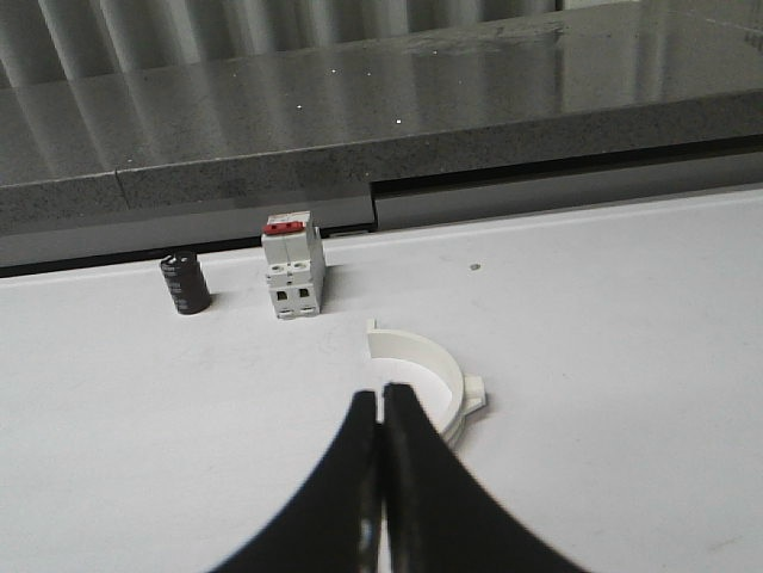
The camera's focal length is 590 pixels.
How far left/right must the TCP travel to sit in line with the red switch at (293, 265) (cm)? Tell me briefly.
=> That's 7.1 centimetres to the left.
How much further along its pointing direction must the tool tip go to reach the level of the red switch at (293, 265) (cm)? Tell me briefly.
=> Roughly 33.2 centimetres ahead of the tips.
lateral delta fingertips to the black cylinder at (185, 284)
I need it in cm. Tell me briefly.
=> 16.4 centimetres to the left or so.
What's the forward offset of the black cylinder at (185, 284) from the fingertips along the tool axis (cm)? Tell me briefly.
=> Still 35.1 centimetres.
